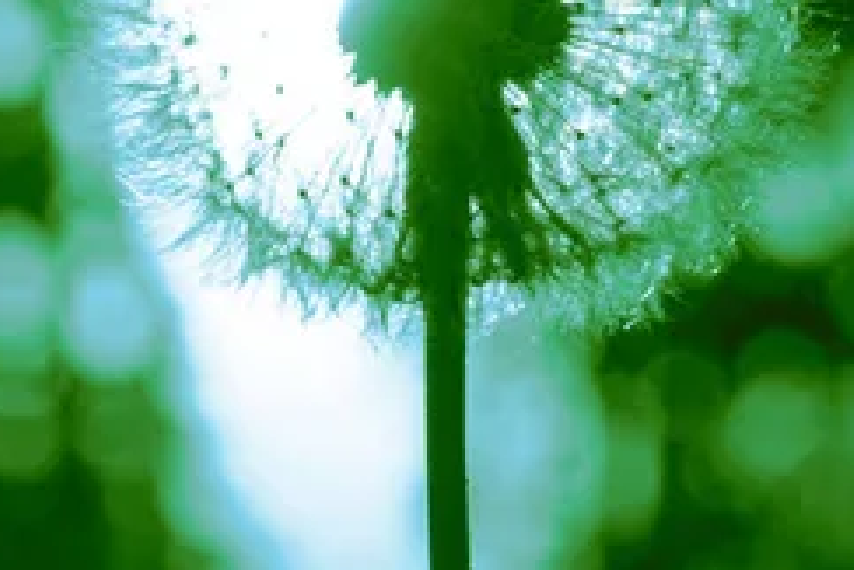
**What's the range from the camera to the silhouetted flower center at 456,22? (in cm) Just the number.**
20.1

